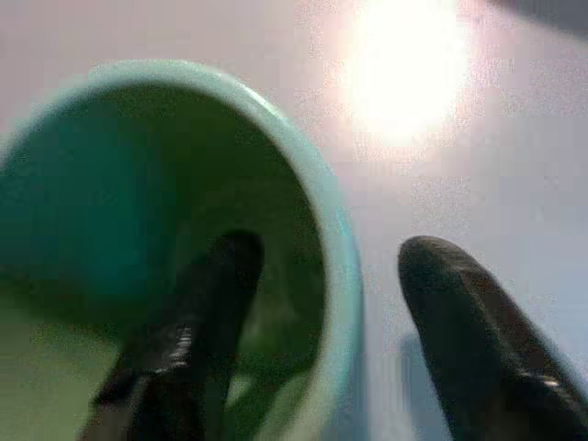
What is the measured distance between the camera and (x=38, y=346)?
9.9 cm

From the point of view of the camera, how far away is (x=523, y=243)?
5.05 inches

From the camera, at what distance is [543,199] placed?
0.427 feet

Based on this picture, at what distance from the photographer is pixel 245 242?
3.69 inches

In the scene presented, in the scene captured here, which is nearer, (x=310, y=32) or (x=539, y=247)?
(x=539, y=247)

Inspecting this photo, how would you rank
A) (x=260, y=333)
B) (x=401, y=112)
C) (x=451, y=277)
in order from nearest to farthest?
(x=451, y=277)
(x=260, y=333)
(x=401, y=112)

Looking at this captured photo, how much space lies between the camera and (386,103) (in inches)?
5.90

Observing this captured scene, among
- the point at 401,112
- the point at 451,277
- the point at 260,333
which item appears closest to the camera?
the point at 451,277

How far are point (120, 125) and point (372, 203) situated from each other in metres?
0.090

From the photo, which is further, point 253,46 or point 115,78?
point 253,46

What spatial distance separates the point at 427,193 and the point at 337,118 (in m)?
0.047

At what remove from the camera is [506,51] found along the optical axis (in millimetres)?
145

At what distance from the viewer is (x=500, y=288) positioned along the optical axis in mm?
71

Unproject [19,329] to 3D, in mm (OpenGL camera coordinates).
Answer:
(-72, -28, -97)

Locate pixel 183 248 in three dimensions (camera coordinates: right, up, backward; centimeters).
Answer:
(-4.2, -0.9, -13.6)

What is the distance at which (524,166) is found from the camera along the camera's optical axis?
0.134 m

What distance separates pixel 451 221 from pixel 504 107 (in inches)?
1.93

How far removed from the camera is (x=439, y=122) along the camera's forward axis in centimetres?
14.4

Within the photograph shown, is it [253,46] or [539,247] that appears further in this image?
[253,46]

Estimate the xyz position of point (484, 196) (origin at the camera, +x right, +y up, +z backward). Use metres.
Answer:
(0.068, 0.010, -0.135)

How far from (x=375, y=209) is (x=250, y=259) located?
6.6cm

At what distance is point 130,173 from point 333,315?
7.6 cm
